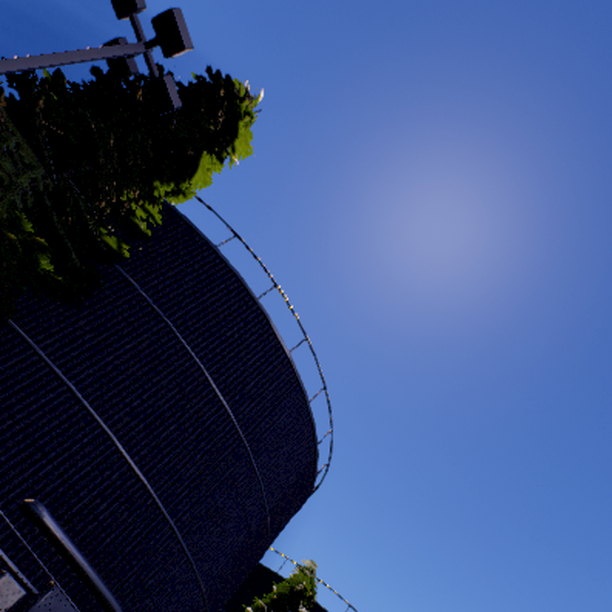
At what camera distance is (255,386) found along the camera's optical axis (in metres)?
15.1

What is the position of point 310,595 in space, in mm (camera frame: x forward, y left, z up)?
(22213, -136, -13936)

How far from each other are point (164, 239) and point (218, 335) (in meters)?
3.33

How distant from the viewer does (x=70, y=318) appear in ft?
40.7

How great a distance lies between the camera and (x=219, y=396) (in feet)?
46.1

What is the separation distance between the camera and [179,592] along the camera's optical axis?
42.1 feet

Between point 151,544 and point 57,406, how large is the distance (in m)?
4.16

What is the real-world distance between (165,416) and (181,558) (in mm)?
3886

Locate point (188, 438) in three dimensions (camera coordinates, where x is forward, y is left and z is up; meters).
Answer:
(13.09, 3.20, -3.65)

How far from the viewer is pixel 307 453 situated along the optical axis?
1742 centimetres

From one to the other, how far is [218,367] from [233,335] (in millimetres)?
1184

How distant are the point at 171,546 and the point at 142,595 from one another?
1.30 metres

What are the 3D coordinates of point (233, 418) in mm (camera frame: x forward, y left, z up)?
(14232, 2164, -3371)

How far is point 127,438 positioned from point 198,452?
2.07 meters

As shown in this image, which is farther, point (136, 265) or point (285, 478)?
point (285, 478)

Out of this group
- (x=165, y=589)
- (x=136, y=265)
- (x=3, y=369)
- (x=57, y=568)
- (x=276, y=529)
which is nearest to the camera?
(x=57, y=568)

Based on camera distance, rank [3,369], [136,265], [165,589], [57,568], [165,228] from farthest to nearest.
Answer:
[165,228] > [136,265] > [165,589] > [3,369] > [57,568]

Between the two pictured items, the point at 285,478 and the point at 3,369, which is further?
the point at 285,478

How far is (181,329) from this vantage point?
45.7 ft

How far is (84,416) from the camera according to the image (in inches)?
453

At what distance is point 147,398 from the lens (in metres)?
12.6

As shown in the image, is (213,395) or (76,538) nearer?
(76,538)

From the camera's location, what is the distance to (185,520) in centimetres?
1278
